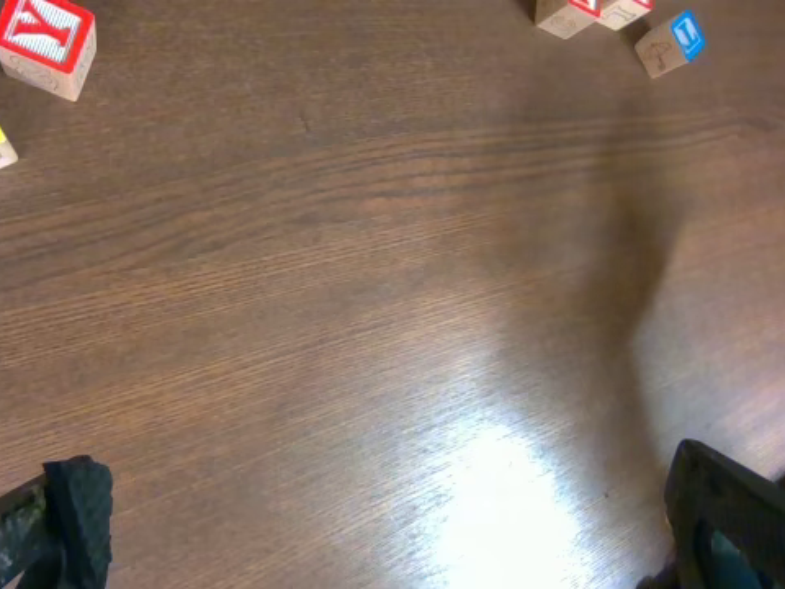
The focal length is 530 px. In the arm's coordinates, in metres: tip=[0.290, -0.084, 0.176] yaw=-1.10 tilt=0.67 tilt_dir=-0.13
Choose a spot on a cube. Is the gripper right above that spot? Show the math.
Cube: pixel (41, 40)
Going straight down, the gripper lands at: (215, 389)
Offset right in the image ≈ -0.079 m
Offset up in the image ≈ 0.148 m
Image right, in the arm's axes = (cos(yaw), sin(yaw)) = (cos(-1.10), sin(-1.10)) = (0.454, -0.891)
Image up, in the arm's axes = (-sin(yaw), cos(yaw)) = (0.891, 0.454)
Move = offset right × image right + offset up × image up = -0.079 × (0.454, -0.891) + 0.148 × (0.891, 0.454) = (0.096, 0.138) m
Goal = tip + move = (0.290, -0.084) + (0.096, 0.138) = (0.386, 0.054) m
Length of the move = √(0.096² + 0.138²) = 0.168 m
Lined up (within 0.02 m)? 0.168 ≥ 0.02, so no
